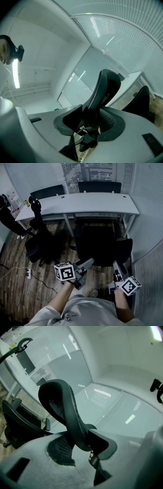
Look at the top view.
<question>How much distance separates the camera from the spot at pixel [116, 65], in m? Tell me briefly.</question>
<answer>Maybe 1.19 meters.</answer>
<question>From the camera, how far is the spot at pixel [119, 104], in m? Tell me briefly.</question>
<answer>Looks like 1.41 meters.</answer>
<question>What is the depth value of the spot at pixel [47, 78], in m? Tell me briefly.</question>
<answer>Roughly 2.96 meters.</answer>
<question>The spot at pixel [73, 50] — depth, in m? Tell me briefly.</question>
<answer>The depth is 2.00 meters.</answer>
